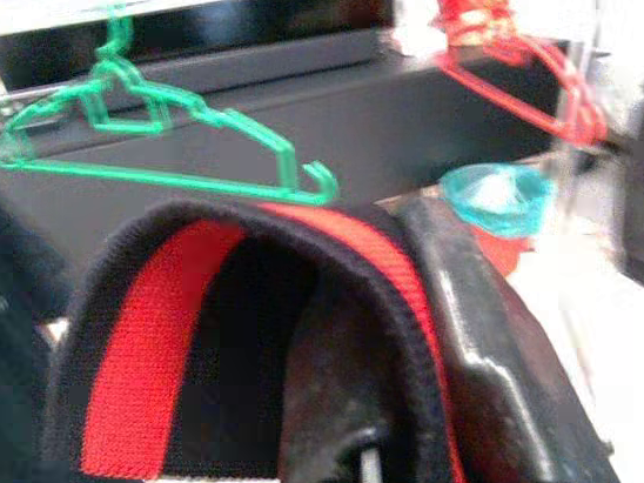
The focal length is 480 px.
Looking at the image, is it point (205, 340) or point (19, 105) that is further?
point (19, 105)

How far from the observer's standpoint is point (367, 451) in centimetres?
7.4

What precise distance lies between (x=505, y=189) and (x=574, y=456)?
1197 millimetres

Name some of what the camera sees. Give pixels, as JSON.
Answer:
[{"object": "red-striped cloth", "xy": [151, 373]}]

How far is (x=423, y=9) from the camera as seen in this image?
124.4cm

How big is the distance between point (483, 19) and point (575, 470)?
1404 mm

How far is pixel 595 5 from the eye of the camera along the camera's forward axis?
65.6 cm

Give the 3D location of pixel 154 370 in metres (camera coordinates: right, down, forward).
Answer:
(-0.030, 0.023, 0.085)

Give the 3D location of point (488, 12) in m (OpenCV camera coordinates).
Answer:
(0.446, -0.614, 1.269)

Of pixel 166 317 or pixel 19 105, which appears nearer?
pixel 166 317

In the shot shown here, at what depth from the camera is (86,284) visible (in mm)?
73

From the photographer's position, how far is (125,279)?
75 millimetres

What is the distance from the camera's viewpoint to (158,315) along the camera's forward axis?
82 mm

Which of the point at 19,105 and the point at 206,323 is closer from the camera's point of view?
the point at 206,323

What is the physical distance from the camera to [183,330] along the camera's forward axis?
0.086m

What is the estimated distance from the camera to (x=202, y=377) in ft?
0.296

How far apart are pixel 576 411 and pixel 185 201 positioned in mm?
73

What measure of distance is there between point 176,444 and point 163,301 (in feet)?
0.094
